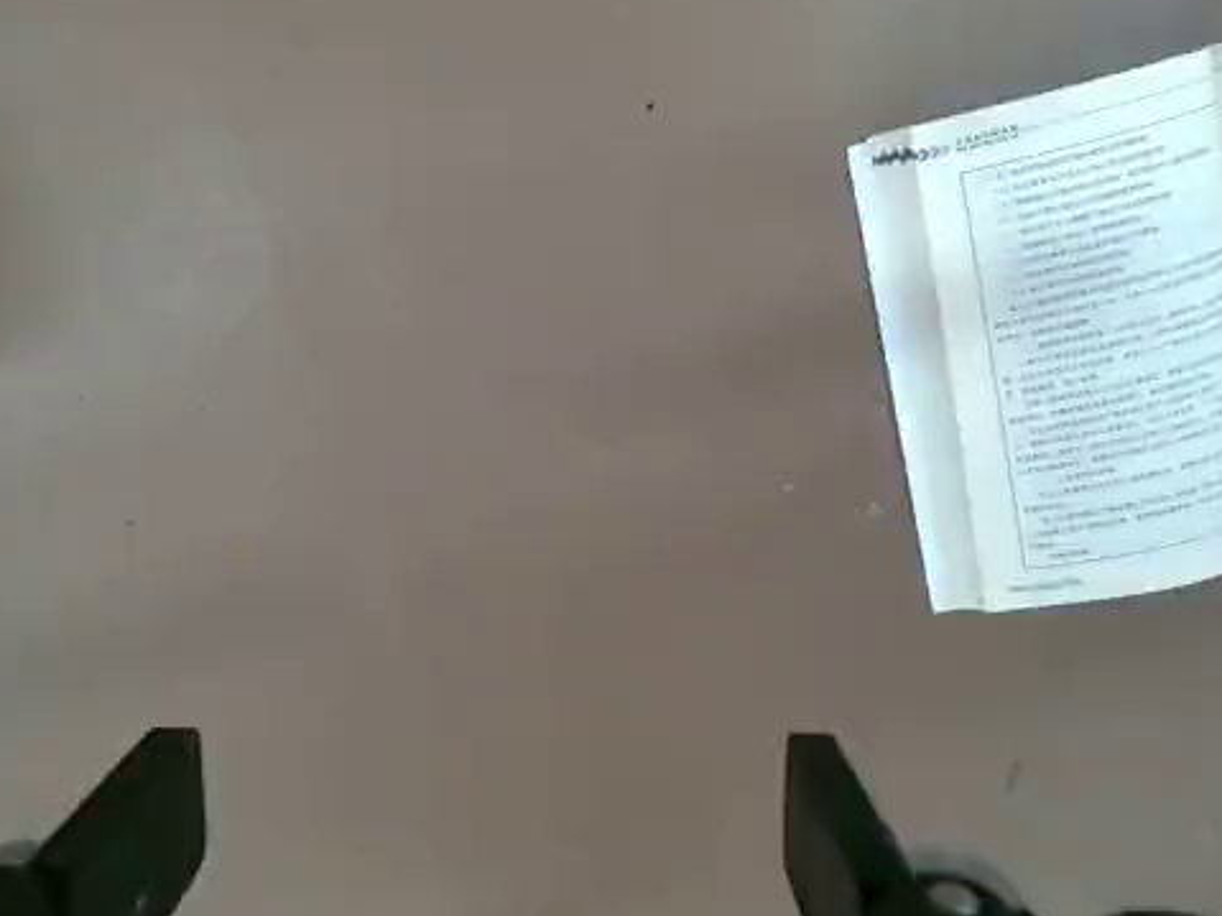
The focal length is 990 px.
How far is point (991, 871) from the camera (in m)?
0.541
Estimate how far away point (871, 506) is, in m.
0.494
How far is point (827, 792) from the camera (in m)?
0.120
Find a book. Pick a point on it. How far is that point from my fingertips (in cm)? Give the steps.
Where the fingertips would meet: at (500, 745), depth ≈ 15.6 cm
Book: at (1118, 264), depth ≈ 43.2 cm
Forward = object depth − fingertip depth = 43.2 − 15.6 = 27.6 cm
Right of the fingertips ≈ 25.7 cm
Down from the fingertips ≈ -12.1 cm
Distance = √(forward² + right² + down²) = √(27.6² + 25.7² + (-12.1)²) = 39.6 cm
